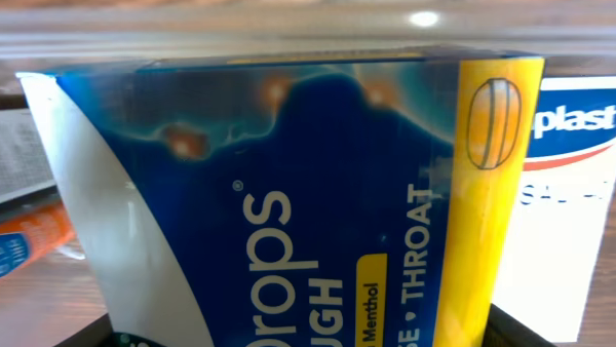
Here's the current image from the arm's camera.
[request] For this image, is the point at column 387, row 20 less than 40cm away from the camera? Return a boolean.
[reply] True
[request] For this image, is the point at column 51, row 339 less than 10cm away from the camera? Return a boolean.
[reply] False
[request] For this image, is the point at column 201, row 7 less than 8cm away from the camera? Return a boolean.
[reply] False
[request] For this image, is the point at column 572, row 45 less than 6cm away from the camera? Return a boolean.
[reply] False
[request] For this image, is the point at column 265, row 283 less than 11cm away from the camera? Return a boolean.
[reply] True
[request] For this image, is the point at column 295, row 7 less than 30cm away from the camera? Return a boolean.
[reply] True
